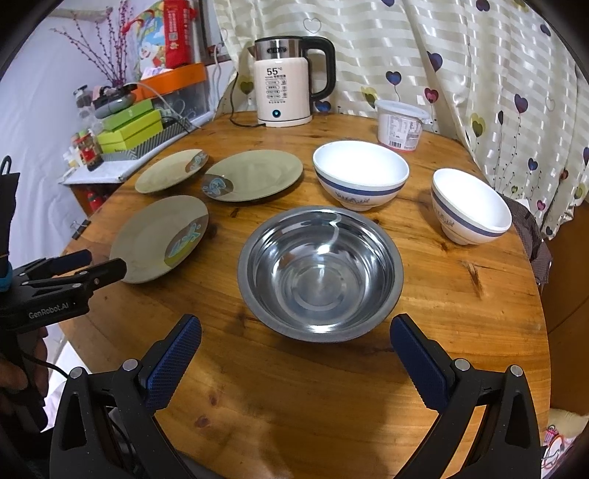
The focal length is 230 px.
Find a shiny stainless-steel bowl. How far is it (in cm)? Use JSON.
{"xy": [320, 273], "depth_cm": 20.9}
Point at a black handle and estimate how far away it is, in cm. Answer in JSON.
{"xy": [331, 67], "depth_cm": 40.3}
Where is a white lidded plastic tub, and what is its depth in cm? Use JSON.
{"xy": [401, 125], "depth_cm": 34.8}
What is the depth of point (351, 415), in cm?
12.6
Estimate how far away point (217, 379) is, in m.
0.149
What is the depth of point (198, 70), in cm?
55.7
